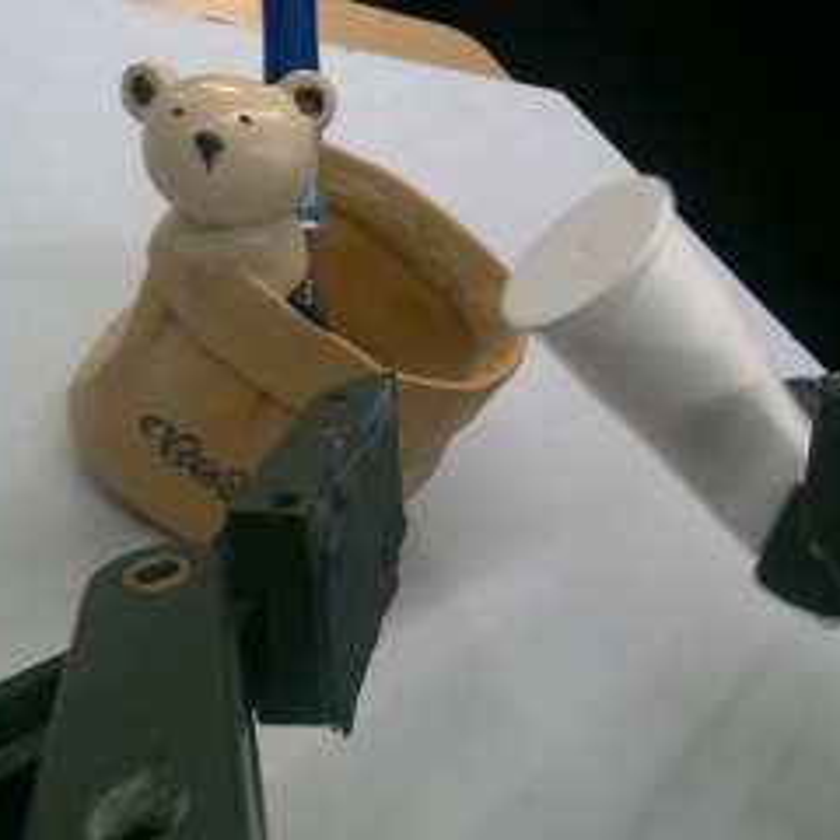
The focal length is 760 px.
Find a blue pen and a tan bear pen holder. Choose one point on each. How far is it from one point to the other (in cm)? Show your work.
Blue pen: pixel (278, 40), depth: about 15.4 cm
Tan bear pen holder: pixel (211, 362), depth: about 14.3 cm
Gap in the image plane: about 6.7 cm
Depth gap = 15.4 - 14.3 = 1.1 cm
Straight-line distance = sqrt(gap in the image plane^2 + depth gap^2) = sqrt(6.7^2 + 1.1^2) = 6.8 cm
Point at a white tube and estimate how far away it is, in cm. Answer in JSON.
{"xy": [617, 295], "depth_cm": 9.4}
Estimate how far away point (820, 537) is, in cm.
9.9
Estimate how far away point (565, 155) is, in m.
0.48
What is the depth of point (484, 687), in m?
0.20
